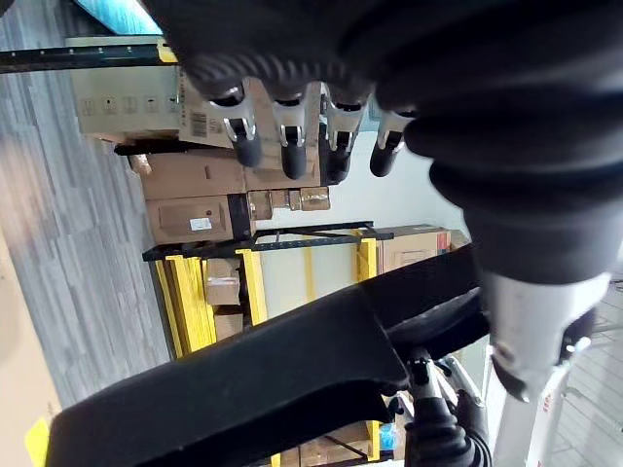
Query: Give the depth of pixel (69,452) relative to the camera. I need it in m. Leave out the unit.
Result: 0.148
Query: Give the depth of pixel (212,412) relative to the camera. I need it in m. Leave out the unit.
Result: 0.150
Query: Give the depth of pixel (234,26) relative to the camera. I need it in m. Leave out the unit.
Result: 0.059
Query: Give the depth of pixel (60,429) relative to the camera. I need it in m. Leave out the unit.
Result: 0.156
